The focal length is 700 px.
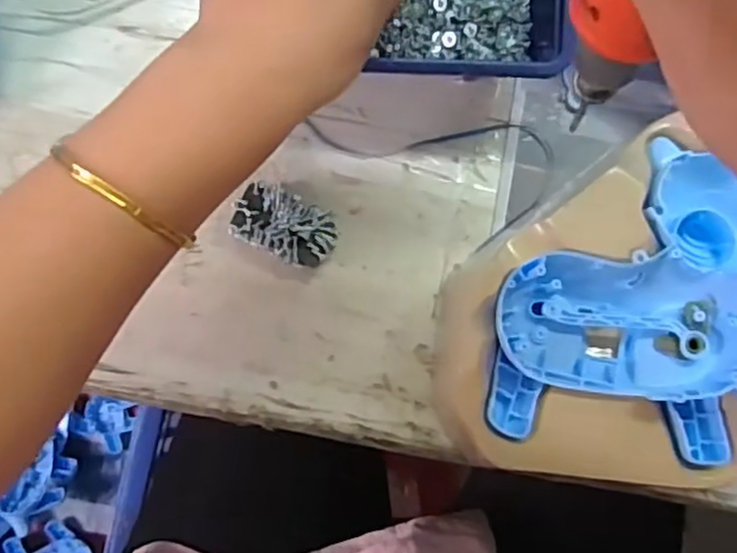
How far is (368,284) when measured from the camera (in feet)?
1.217

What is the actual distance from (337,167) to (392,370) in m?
0.112

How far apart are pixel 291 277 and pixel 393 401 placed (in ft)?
0.275

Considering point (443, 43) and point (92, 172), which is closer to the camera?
point (92, 172)

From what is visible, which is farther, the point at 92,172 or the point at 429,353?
the point at 429,353

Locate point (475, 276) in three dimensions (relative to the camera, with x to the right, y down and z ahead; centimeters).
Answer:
(5.7, 0.0, 37.2)

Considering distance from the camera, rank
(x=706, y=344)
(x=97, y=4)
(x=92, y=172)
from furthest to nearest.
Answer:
(x=97, y=4), (x=706, y=344), (x=92, y=172)

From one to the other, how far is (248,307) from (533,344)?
0.146m

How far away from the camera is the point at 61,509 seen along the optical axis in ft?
3.298

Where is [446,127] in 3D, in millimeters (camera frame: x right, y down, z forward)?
(42, -81, 383)

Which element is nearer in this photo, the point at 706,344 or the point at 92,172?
the point at 92,172

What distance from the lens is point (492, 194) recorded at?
1.244ft

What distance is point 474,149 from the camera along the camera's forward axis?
382 mm

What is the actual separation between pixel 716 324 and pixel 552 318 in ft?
0.271

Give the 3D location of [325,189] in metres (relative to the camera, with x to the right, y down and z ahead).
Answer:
(-0.023, -0.047, 0.375)

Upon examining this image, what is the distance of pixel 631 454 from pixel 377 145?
0.199 m

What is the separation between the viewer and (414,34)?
1.184 ft

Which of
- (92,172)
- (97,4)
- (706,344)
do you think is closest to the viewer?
(92,172)

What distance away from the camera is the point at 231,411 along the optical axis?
0.359m

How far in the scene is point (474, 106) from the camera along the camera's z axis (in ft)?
1.270

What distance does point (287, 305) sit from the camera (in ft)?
1.205

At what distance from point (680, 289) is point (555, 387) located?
0.262 ft

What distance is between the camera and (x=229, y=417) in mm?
360
